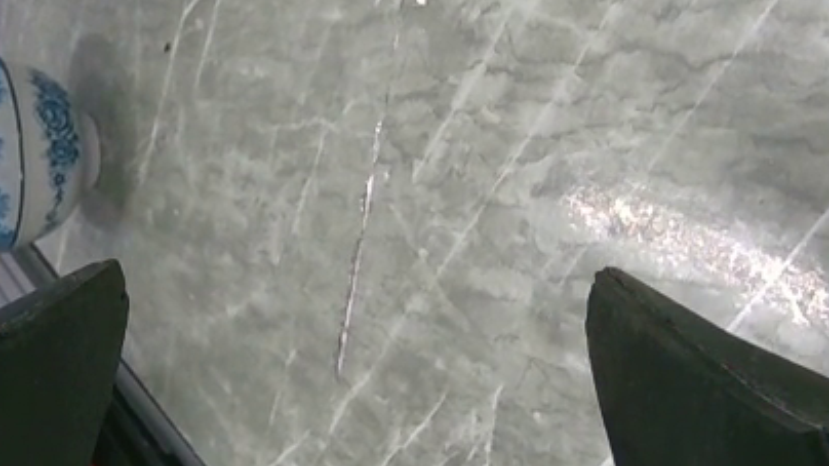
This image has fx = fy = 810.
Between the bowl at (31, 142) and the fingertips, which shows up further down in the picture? the fingertips
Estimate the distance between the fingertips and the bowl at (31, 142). about 35 cm
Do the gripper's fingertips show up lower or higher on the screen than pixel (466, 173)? lower
